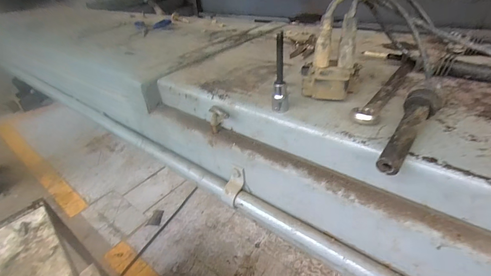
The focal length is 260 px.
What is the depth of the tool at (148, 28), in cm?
81.3
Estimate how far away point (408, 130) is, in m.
0.249
